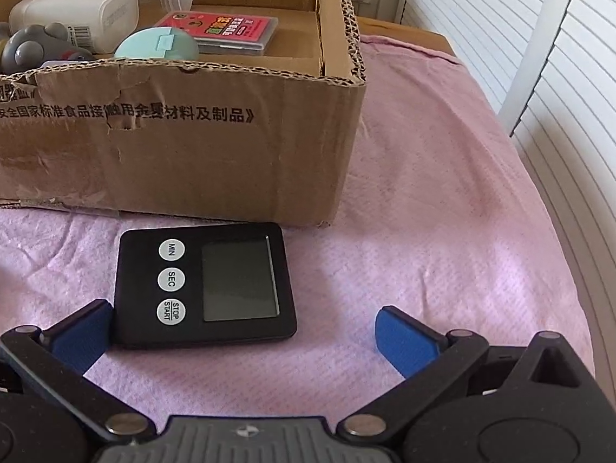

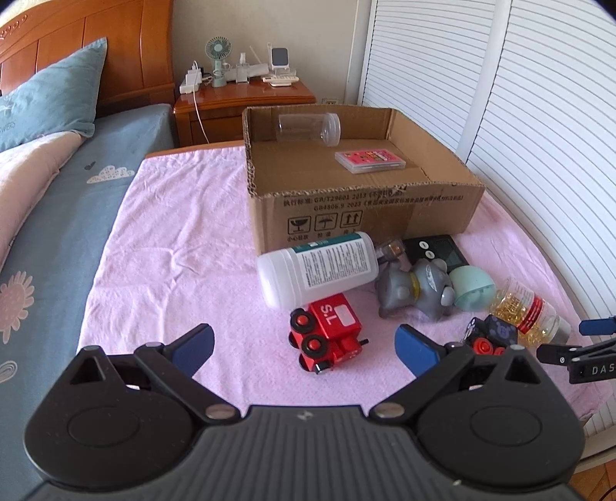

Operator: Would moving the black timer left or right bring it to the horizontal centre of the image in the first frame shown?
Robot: right
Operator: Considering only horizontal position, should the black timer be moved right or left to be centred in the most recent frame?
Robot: left
